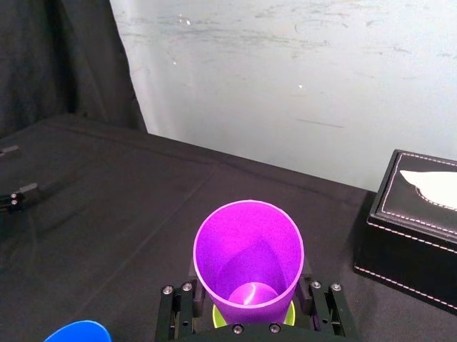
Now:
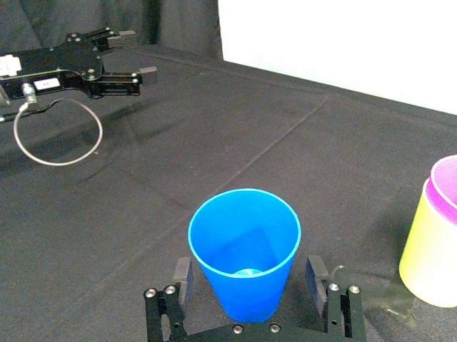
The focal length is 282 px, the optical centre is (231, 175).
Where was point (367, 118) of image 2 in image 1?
[245, 187]
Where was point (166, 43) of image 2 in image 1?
[85, 108]
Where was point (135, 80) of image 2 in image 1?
[14, 202]
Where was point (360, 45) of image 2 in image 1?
[258, 99]
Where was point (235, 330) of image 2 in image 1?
on the gripper
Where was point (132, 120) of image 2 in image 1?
[36, 212]
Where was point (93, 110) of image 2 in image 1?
out of view
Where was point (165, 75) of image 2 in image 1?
[76, 153]
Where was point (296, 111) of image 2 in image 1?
[188, 185]
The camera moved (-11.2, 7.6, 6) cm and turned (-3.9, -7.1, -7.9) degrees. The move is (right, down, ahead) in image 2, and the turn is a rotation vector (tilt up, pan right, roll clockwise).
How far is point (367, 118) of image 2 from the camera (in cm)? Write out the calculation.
Same point in image 1: (245, 187)
Lens distortion: small
Without the rotation = (245, 187) rotated by (3.9, 7.1, 7.9) degrees = (280, 172)
Disparity in x = 280 − 367 = -87 px
Pixels from centre = 280 − 231 = 49 px
Depth = (focal length × move right − pixels from centre × move ahead) ÷ disparity = (282 × (-11.2) − 49 × 6) ÷ (-87) = (-3158.4 − 294) ÷ (-87) = -3452.4 ÷ (-87) = 39.7 cm
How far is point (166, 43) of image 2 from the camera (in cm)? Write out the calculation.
Same point in image 1: (85, 108)
Lens distortion: small
Without the rotation = (85, 108) rotated by (3.9, 7.1, 7.9) degrees = (136, 75)
Disparity in y = 75 − 43 = 32 px
Pixels from centre = 75 − 175 = -100 px
Depth = (focal length × move down − pixels from centre × move ahead) ÷ disparity = (282 × 7.6 − (-100) × 6) ÷ 32 = (2143.2 − (-600)) ÷ 32 = 2743.2 ÷ 32 = 85.7 cm
